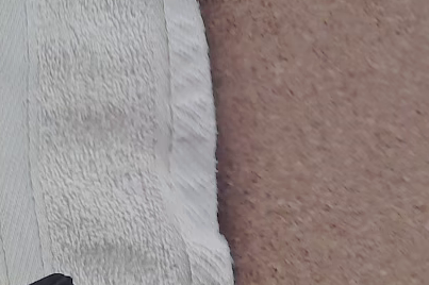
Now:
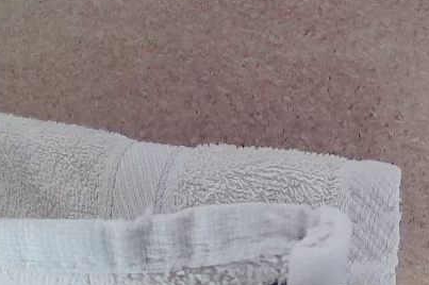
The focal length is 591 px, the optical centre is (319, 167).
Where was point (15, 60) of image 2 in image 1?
out of view
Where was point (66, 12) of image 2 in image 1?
out of view
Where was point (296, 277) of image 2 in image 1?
moved
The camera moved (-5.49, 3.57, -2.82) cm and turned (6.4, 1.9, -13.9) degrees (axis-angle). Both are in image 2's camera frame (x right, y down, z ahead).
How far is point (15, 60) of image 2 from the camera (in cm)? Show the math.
Same point in image 1: out of view, so can't triangulate
Depth by eye ≈ 20.3 cm
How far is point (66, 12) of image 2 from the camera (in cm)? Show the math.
Same point in image 1: out of view, so can't triangulate
Depth by eye ≈ 20.6 cm
